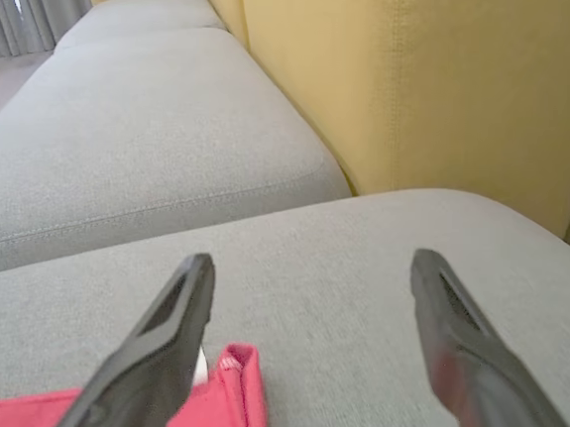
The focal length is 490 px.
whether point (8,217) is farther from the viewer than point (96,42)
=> No
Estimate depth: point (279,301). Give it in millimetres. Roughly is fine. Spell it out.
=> Three hundred forty-seven millimetres
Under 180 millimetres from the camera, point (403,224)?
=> No
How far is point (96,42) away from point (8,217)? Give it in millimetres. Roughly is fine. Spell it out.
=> One thousand twenty-three millimetres
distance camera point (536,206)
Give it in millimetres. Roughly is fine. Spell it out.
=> Six hundred fifty-three millimetres
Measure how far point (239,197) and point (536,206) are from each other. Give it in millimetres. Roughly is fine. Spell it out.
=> Four hundred three millimetres
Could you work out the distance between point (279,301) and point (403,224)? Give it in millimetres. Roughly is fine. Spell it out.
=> One hundred fifty-three millimetres
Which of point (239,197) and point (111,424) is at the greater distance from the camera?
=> Point (239,197)
